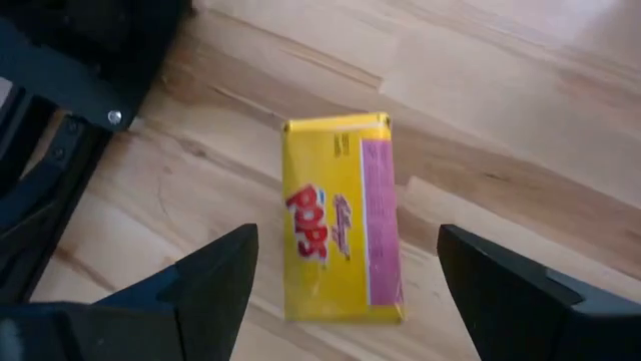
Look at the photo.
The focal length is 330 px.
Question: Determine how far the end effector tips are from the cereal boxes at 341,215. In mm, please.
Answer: About 9 mm.

